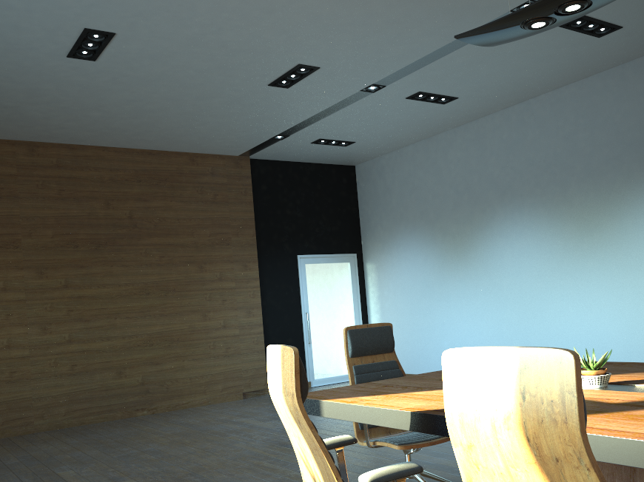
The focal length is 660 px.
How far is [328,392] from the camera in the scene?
3.46 m

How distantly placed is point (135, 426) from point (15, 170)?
141 inches

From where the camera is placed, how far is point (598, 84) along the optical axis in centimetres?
774

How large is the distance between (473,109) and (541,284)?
2.47m

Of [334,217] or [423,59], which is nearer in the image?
[423,59]

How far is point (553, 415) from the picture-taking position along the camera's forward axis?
1.39 m

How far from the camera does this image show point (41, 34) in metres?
5.58

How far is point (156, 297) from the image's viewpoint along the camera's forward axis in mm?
9177

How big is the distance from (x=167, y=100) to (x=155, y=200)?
2.25 metres

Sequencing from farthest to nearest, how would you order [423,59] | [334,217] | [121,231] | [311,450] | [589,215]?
[334,217] → [121,231] → [589,215] → [423,59] → [311,450]

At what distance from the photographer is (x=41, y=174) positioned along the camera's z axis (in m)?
8.56

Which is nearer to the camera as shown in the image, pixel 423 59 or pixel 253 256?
pixel 423 59

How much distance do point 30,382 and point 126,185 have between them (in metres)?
2.91

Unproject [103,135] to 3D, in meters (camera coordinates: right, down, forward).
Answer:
(-2.82, -1.35, 8.57)

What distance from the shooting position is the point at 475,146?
30.5 feet

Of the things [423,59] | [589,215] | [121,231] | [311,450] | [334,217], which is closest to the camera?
[311,450]

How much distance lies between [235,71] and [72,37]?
5.34 feet

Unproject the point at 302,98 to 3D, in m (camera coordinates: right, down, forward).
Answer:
(-0.23, -1.65, 7.77)

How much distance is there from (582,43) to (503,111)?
2.14 m

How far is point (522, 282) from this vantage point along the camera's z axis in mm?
8603

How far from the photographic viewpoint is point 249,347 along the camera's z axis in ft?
32.4

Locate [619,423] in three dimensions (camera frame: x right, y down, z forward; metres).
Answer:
(0.96, 0.59, 2.08)

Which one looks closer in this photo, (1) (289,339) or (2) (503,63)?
(2) (503,63)
